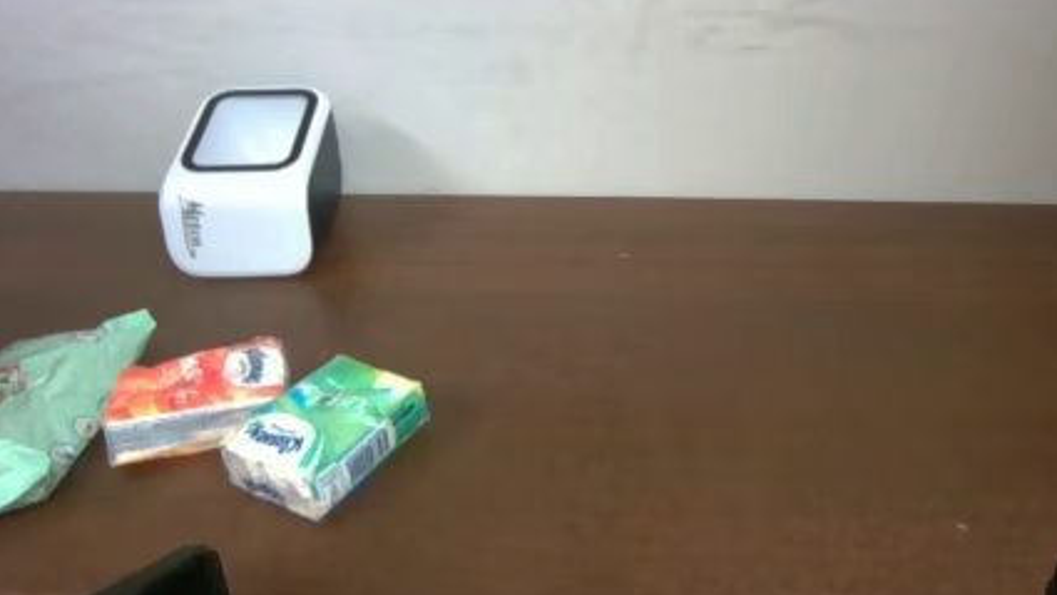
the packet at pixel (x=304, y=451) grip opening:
7.3 centimeters
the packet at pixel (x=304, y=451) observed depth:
32.6 centimeters
